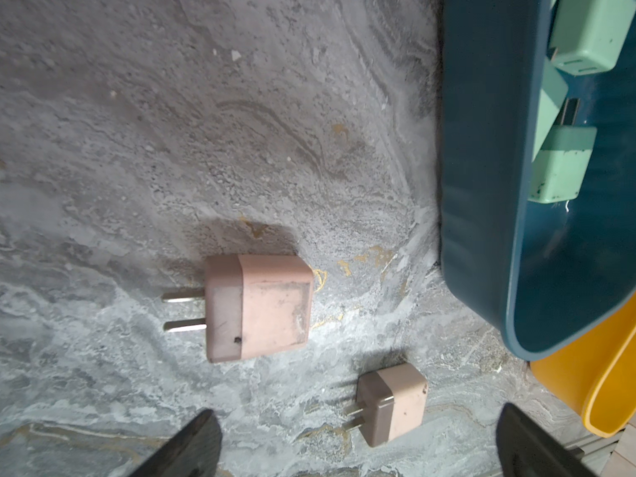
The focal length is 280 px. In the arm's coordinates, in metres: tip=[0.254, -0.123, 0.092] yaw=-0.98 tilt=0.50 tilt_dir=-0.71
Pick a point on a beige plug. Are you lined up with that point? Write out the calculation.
Beige plug: at (391, 391)
Going straight down, the gripper lands at: (309, 332)
Gap right in the picture: about 0.052 m
Gap up in the picture: about -0.060 m
Picture right, in the arm's axes = (cos(yaw), sin(yaw)) = (cos(-0.98), sin(-0.98)) = (0.557, -0.830)
Picture up, in the arm's axes = (-sin(yaw), cos(yaw)) = (0.830, 0.557)
Move = gap right * picture right + gap up * picture up = 0.052 * (0.557, -0.830) + (-0.060) * (0.830, 0.557) = (-0.021, -0.077) m
Target = tip + move = (0.254, -0.123) + (-0.021, -0.077) = (0.233, -0.200) m
Length of the move = sqrt((-0.021)^2 + (-0.077)^2) = 0.080 m
Lined up (within 0.02 m)? 0.080 >= 0.02, so no
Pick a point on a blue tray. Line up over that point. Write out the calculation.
Blue tray: at (542, 266)
Going straight down, the gripper lands at: (309, 332)
Gap right in the picture: about 0.200 m
Gap up in the picture: about -0.007 m (measured parallel to the ground, though from here the point appears above the landing spot)
Picture right, in the arm's axes = (cos(yaw), sin(yaw)) = (cos(-0.98), sin(-0.98)) = (0.557, -0.830)
Picture up, in the arm's axes = (-sin(yaw), cos(yaw)) = (0.830, 0.557)
Move = gap right * picture right + gap up * picture up = 0.200 * (0.557, -0.830) + (-0.007) * (0.830, 0.557) = (0.106, -0.170) m
Target = tip + move = (0.254, -0.123) + (0.106, -0.170) = (0.360, -0.293) m
Length of the move = sqrt(0.106^2 + (-0.170)^2) = 0.200 m
Lined up already (within 0.02 m)? 0.200 >= 0.02, so no
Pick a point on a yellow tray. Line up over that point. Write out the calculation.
Yellow tray: at (601, 373)
Going straight down, the gripper lands at: (309, 332)
Gap right in the picture: about 0.227 m
Gap up in the picture: about -0.083 m
Picture right, in the arm's axes = (cos(yaw), sin(yaw)) = (cos(-0.98), sin(-0.98)) = (0.557, -0.830)
Picture up, in the arm's axes = (-sin(yaw), cos(yaw)) = (0.830, 0.557)
Move = gap right * picture right + gap up * picture up = 0.227 * (0.557, -0.830) + (-0.083) * (0.830, 0.557) = (0.058, -0.235) m
Target = tip + move = (0.254, -0.123) + (0.058, -0.235) = (0.312, -0.358) m
Length of the move = sqrt(0.058^2 + (-0.235)^2) = 0.242 m
Lined up already (within 0.02 m)? 0.242 >= 0.02, so no
